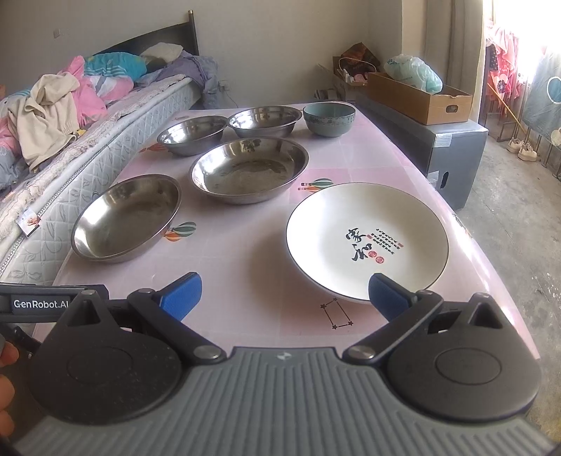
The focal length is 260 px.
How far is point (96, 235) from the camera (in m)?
0.345
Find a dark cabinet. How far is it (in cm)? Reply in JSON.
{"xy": [452, 154], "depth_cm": 82.4}
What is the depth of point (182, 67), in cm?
147.3
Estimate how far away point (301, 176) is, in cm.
43.6
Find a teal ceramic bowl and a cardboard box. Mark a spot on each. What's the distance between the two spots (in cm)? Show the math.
Teal ceramic bowl: at (329, 119), depth ~ 50.2 cm
Cardboard box: at (420, 96), depth ~ 77.7 cm
Gap across the image ~ 45.4 cm
Depth gap = 77.7 - 50.2 = 27.5 cm
Straight-line distance = sqrt(gap across the image**2 + depth gap**2) = sqrt(45.4**2 + 27.5**2) = 53.1 cm
